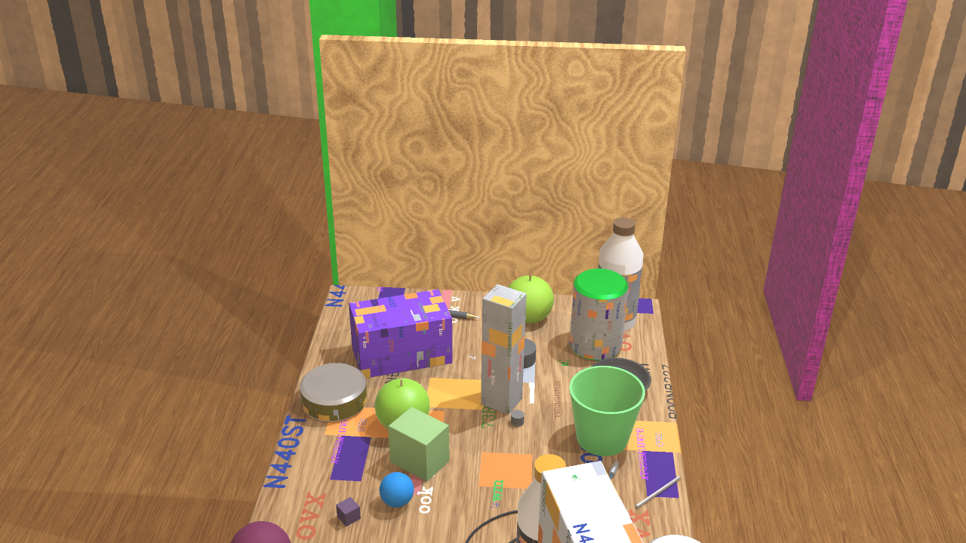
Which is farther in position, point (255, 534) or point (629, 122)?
point (629, 122)

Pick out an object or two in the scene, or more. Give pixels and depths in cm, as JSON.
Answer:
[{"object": "cap", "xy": [517, 418], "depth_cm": 128.1}, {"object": "can", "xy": [598, 314], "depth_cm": 135.7}]

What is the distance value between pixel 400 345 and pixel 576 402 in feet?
0.89

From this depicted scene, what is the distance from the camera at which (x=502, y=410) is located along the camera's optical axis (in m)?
1.31

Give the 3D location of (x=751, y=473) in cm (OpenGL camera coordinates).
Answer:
(66.3, -49.9, -249.8)

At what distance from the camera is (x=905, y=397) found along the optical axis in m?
2.75

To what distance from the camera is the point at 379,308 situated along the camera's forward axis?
53.93 inches

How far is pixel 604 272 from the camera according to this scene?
1.39 meters

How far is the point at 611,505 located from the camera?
0.89m

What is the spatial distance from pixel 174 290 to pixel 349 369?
6.511 feet

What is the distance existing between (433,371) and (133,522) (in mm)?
1293

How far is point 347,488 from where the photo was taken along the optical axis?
1194 millimetres

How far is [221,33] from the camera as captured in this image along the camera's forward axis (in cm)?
412.5

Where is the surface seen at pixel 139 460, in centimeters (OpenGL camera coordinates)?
(-85.5, -47.0, -251.4)

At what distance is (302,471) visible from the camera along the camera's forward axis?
3.990ft

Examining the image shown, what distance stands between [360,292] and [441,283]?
17.5 centimetres

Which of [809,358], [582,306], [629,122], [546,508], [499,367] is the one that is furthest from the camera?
[809,358]

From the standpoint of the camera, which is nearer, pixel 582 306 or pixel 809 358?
pixel 582 306
